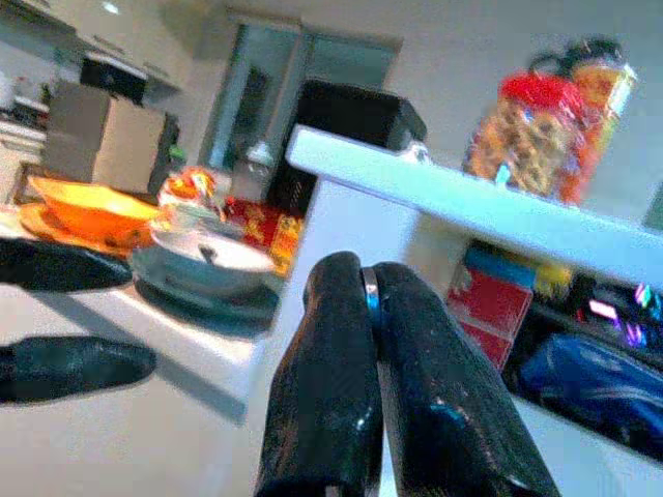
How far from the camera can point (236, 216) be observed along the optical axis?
806 millimetres

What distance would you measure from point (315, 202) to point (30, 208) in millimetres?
500

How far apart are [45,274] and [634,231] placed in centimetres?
34.5

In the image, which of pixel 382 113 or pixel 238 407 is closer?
pixel 238 407

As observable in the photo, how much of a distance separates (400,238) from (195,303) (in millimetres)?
251

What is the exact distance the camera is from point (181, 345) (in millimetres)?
393

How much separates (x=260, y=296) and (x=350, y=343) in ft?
1.476

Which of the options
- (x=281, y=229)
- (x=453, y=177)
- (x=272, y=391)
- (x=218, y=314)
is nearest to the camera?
(x=272, y=391)

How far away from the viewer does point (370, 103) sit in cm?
90.0

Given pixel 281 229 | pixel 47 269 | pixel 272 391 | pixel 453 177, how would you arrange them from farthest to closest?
pixel 281 229, pixel 453 177, pixel 47 269, pixel 272 391

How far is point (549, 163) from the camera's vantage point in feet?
1.410

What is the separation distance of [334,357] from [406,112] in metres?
0.920

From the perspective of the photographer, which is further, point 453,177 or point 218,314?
point 218,314

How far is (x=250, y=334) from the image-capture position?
43.0 centimetres

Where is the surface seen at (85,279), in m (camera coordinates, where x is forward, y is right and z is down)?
(0.217, -0.126, 0.017)

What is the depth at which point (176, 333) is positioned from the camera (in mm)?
398

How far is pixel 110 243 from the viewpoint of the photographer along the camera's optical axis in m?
0.612

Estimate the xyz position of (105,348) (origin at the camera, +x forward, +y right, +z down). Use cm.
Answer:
(16.6, -8.9, 4.1)

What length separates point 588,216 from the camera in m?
0.280

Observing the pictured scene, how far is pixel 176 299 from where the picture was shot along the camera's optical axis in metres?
0.445

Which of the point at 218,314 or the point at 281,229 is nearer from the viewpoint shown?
the point at 218,314

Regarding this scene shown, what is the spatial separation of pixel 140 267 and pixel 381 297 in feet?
1.471

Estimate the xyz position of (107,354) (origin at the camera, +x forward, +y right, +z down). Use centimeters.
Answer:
(16.6, -8.8, 4.3)
